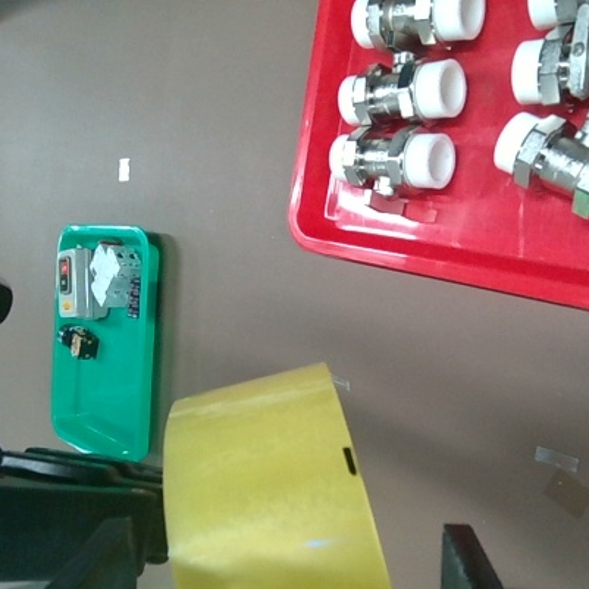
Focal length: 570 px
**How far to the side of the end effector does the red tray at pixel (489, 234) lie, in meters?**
0.136 right

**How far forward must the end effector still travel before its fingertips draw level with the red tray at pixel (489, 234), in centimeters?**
28.8

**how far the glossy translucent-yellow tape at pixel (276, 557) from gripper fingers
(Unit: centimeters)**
2.6

